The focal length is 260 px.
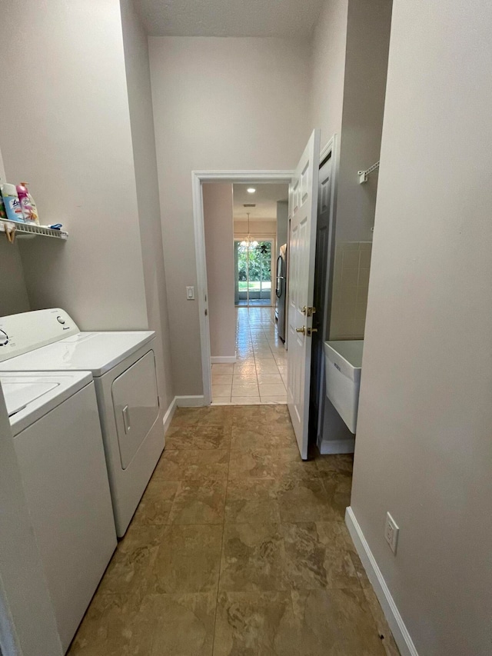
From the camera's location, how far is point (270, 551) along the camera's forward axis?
48.5 inches

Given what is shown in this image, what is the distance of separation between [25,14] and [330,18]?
1.77 metres

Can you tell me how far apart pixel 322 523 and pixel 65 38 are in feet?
10.1

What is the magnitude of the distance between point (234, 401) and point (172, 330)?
0.95 m

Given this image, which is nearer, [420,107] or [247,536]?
[420,107]

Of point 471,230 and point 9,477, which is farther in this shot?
point 471,230

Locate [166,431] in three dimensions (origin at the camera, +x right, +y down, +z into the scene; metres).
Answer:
(-0.67, 0.87, 2.16)

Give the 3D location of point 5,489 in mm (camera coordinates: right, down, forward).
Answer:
(-456, 306, 486)

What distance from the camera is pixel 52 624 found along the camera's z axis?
0.62 m

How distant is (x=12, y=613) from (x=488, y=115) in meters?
1.41

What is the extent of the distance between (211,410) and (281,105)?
8.82 ft

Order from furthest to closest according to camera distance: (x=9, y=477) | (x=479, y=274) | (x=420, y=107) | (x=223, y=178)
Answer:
(x=223, y=178), (x=420, y=107), (x=479, y=274), (x=9, y=477)

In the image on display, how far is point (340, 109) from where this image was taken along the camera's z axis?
142cm

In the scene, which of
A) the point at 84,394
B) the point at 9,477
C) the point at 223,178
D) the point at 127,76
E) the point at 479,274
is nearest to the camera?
the point at 9,477

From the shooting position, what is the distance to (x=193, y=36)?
1.92 m

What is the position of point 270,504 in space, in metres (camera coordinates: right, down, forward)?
(0.14, 1.02, 1.48)

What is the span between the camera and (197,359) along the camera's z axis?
8.09ft

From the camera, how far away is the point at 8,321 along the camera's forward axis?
53.0 inches

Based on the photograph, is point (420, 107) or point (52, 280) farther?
point (52, 280)

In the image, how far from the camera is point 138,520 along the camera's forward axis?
1403 mm

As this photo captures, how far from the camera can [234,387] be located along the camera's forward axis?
291 cm

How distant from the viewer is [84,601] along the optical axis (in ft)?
3.30

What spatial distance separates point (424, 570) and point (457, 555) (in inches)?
7.5
